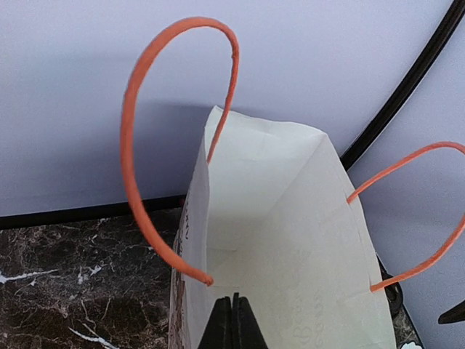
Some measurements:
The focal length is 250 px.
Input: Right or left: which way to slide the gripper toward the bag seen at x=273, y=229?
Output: Right
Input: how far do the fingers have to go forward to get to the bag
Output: 190 millimeters
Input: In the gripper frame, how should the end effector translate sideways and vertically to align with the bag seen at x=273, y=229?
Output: 56 millimeters right; 99 millimeters down
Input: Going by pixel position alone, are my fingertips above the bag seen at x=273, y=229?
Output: No
